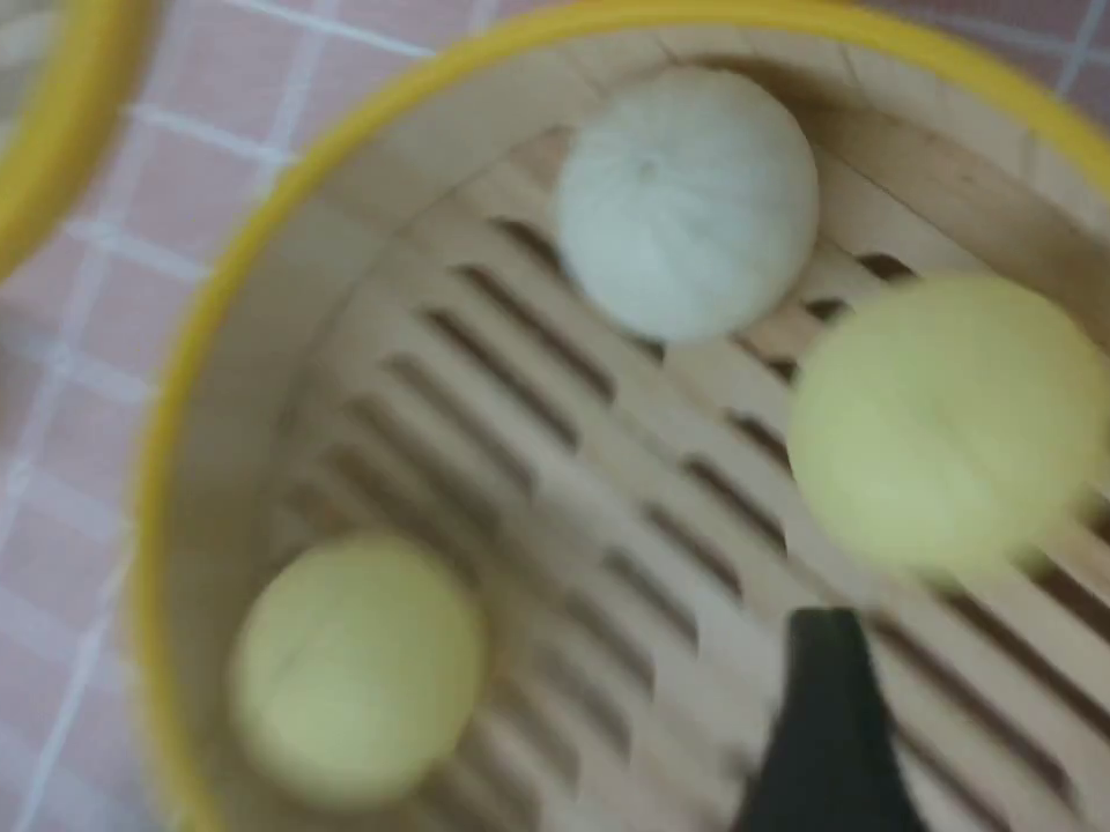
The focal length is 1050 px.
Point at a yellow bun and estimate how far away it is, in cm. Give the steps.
Pixel: (946, 422)
Opposite edges: (952, 273), (952, 585)
Apparent size = 585 - 273 = 312 px
Physical size ~ 5.7 cm
Distance from the camera = focal length * physical size / apparent size = 1050 * 5.7 / 312 = 19.2 cm
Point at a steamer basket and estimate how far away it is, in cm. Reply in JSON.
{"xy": [216, 348], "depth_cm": 23.9}
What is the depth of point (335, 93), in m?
0.28
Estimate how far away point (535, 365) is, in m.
0.24
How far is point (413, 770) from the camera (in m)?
0.23
